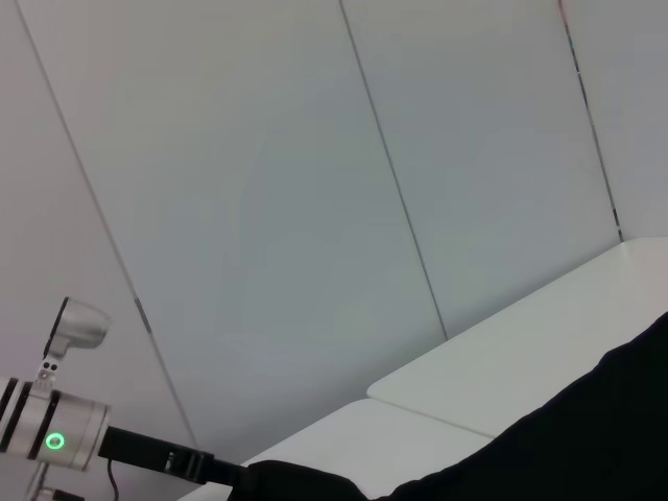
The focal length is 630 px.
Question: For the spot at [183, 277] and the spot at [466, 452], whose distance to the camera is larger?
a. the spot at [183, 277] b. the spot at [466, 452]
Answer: a

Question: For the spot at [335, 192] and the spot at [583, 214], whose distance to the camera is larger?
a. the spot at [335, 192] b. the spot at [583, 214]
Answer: b

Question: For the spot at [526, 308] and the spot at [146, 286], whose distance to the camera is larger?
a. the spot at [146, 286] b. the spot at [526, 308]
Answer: b

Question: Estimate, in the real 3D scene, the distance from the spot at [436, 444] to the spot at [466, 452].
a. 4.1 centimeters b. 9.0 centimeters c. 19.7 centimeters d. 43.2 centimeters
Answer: a

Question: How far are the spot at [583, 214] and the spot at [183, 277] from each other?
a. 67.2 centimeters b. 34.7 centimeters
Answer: a

